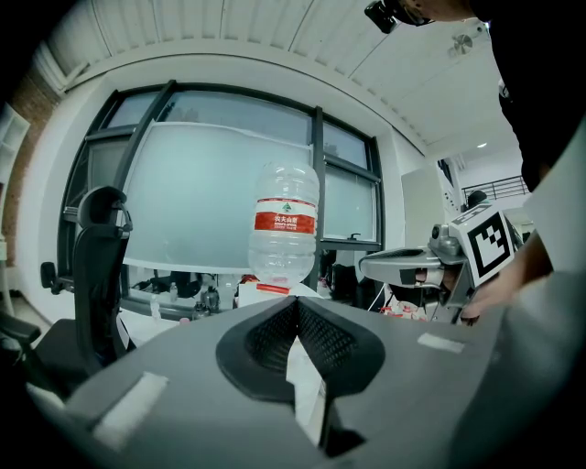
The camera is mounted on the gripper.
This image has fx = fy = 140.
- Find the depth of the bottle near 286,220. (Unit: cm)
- 39.0cm or so.
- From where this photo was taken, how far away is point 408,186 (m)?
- Roughly 1.149m from the viewpoint.
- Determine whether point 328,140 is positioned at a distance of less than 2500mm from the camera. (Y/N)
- Y
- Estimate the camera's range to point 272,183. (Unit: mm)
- Estimated at 406mm.
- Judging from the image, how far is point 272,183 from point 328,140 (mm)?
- roughly 1318mm
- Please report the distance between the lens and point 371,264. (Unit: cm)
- Estimated at 16.3cm.
